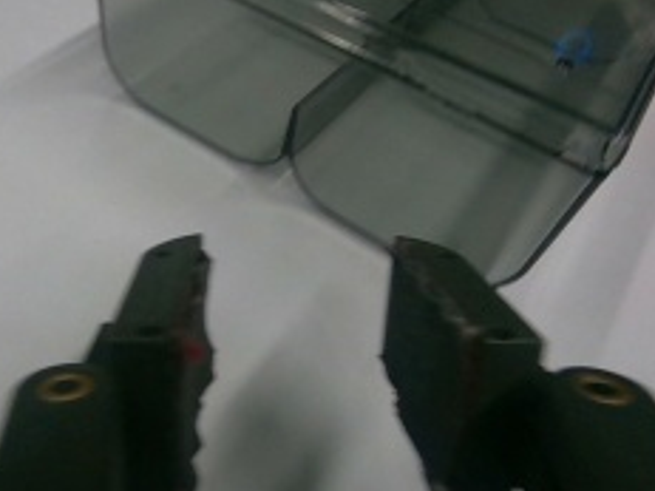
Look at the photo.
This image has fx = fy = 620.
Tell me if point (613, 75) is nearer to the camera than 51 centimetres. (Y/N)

Y

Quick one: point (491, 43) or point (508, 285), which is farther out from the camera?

Point (491, 43)

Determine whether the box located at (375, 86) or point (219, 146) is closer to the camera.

The box located at (375, 86)

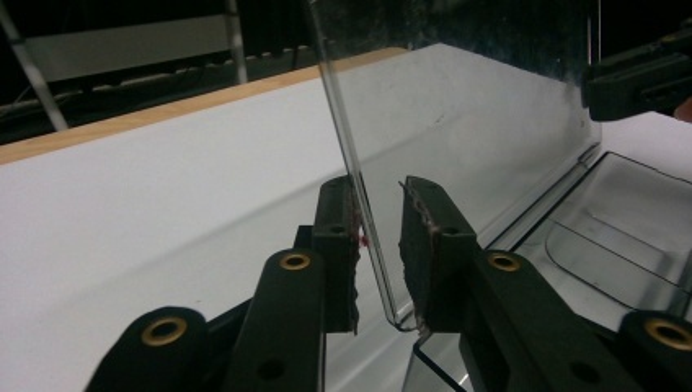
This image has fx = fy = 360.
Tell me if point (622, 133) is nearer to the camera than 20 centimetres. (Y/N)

N

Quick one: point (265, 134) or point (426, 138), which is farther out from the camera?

Point (265, 134)

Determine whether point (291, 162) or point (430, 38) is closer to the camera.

Point (430, 38)

